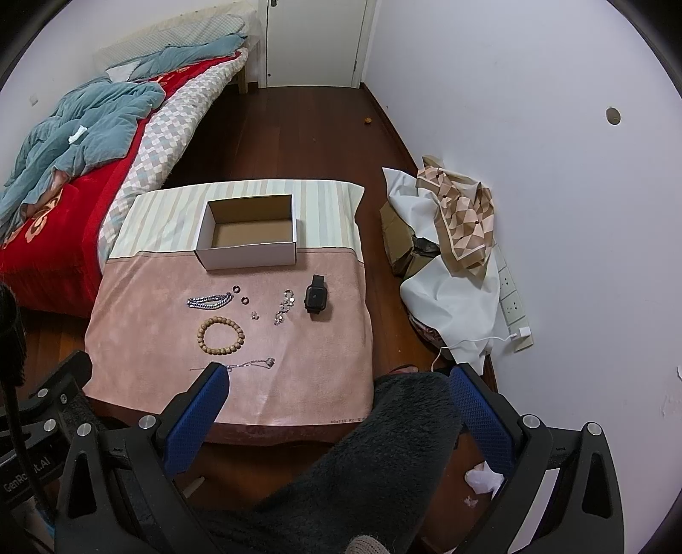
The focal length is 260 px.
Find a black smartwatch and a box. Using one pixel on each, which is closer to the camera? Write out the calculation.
Black smartwatch: at (316, 293), depth ≈ 42.0 cm
Box: at (247, 231), depth ≈ 51.4 cm
Comparison: 42.0 < 51.4
Closer to the camera: black smartwatch
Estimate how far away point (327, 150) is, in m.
1.397
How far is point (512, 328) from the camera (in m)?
0.721
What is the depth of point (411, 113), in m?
1.215
